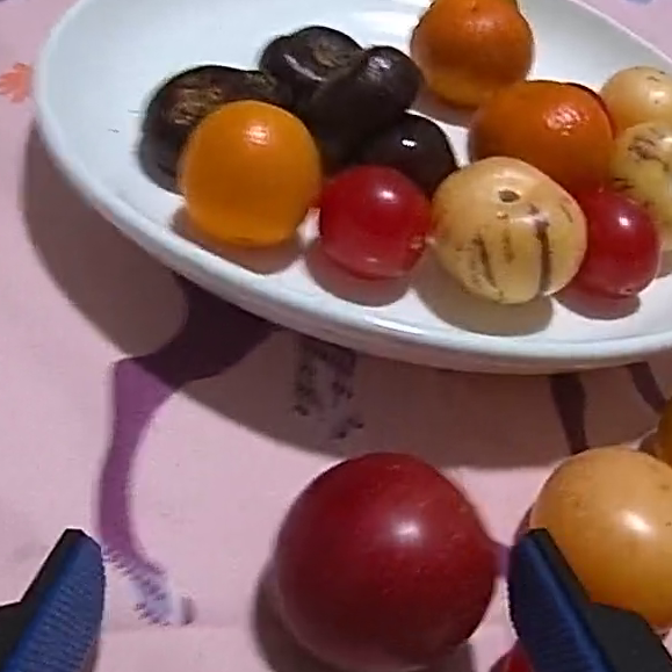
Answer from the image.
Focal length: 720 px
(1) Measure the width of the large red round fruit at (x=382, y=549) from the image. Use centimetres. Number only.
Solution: 3.9
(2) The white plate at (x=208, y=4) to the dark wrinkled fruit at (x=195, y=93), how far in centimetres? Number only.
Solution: 9.9
